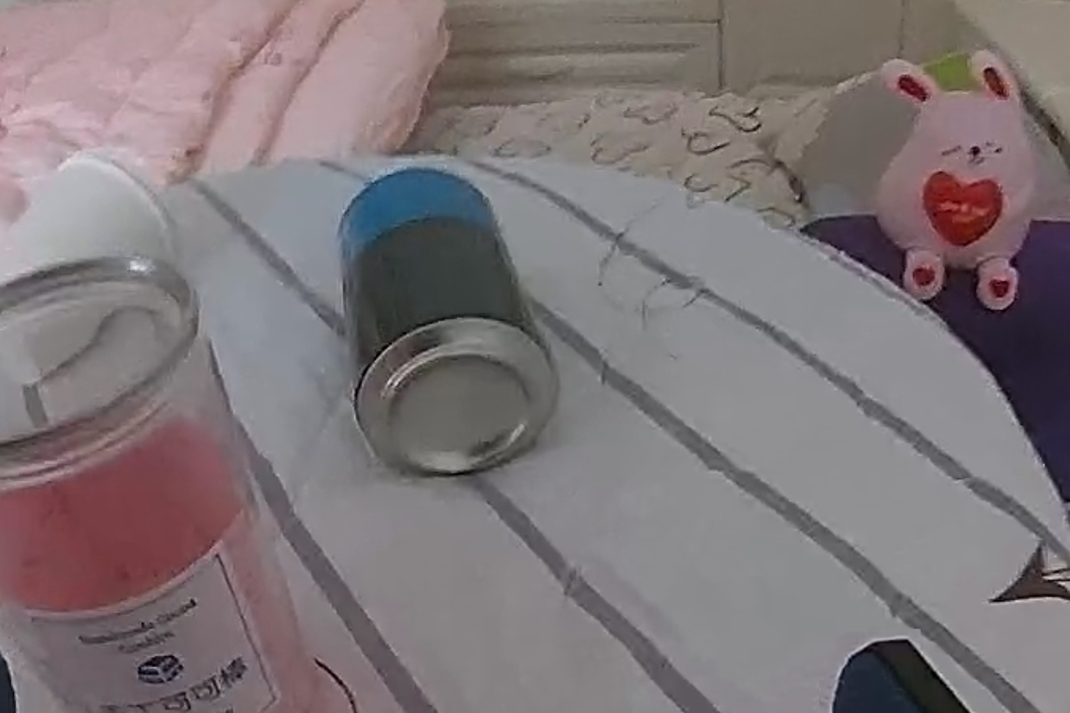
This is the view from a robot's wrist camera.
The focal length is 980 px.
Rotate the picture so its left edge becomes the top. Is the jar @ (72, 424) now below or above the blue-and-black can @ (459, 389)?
above
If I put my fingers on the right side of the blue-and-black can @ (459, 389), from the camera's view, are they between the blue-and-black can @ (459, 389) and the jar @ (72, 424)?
no
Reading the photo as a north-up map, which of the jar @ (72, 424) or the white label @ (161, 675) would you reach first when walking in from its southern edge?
the white label
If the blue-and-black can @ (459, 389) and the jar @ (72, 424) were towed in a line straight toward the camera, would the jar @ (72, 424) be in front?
yes
